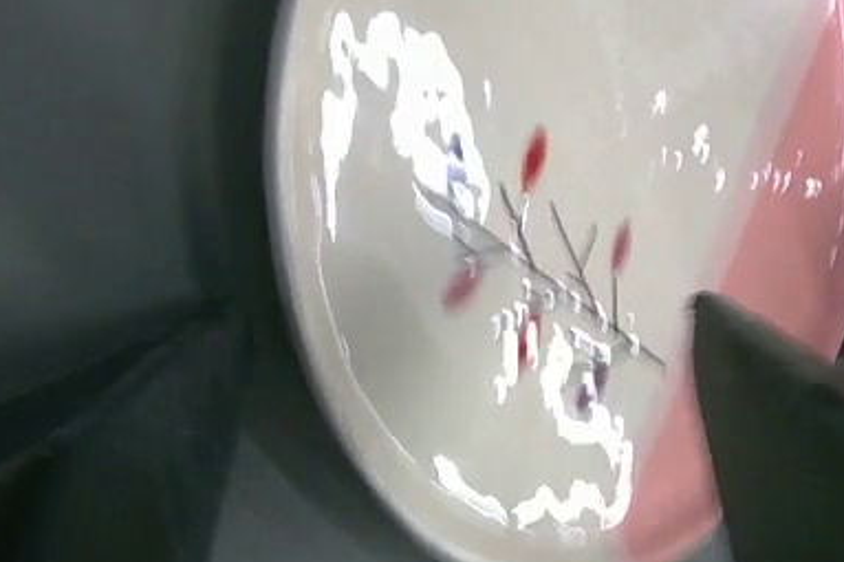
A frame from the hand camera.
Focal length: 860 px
How far are the gripper fingertips from the white shallow bowl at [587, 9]? Round it. Say it as you would aloud. Answer: Eight centimetres.
